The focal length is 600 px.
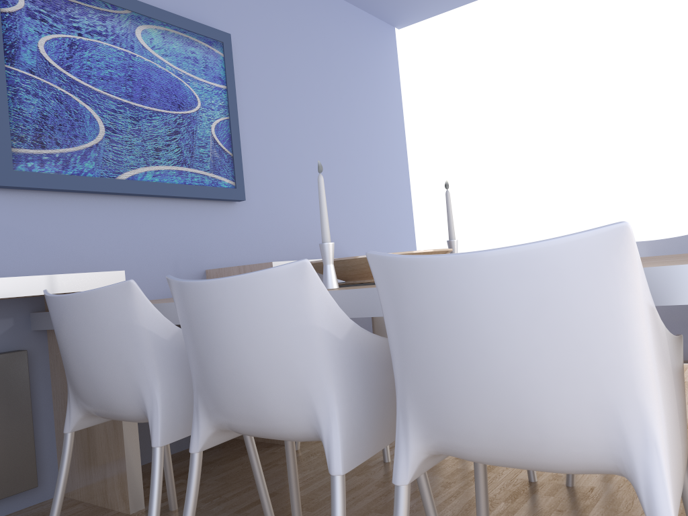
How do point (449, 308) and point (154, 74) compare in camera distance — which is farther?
point (154, 74)

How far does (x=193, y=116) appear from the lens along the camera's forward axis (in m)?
2.95

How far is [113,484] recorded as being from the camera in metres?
2.10

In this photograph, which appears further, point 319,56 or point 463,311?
point 319,56

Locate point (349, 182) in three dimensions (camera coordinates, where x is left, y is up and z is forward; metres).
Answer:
(-0.03, 0.52, 4.09)

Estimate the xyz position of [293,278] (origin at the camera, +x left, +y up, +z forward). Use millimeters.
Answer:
(98, -40, 1163)

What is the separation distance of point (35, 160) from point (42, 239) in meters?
0.31

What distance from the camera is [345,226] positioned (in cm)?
401

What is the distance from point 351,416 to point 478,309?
437 millimetres

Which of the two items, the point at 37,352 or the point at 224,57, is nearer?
the point at 37,352

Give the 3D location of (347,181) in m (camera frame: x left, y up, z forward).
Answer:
(-0.02, 0.53, 4.08)

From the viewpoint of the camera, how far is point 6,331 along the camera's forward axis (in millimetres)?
2215

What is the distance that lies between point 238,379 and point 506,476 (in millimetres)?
1242

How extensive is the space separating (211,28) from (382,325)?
5.95 ft

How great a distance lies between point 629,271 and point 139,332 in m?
1.16

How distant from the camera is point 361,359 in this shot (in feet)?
4.13

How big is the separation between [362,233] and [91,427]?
2.39 m

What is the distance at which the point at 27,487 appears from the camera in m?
2.15

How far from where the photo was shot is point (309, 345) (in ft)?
3.87

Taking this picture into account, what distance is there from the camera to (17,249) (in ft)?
7.46

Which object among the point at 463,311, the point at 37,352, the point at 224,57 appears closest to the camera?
the point at 463,311

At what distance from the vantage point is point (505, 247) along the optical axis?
866mm

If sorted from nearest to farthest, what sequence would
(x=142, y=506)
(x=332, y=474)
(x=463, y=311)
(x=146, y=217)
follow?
(x=463, y=311), (x=332, y=474), (x=142, y=506), (x=146, y=217)
